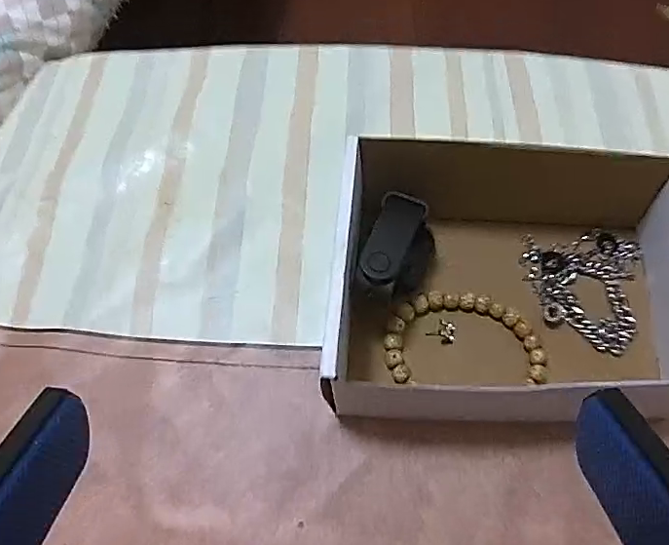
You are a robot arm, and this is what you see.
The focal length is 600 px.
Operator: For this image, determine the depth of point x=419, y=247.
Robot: 316 millimeters
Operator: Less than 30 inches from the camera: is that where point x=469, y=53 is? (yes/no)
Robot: Yes
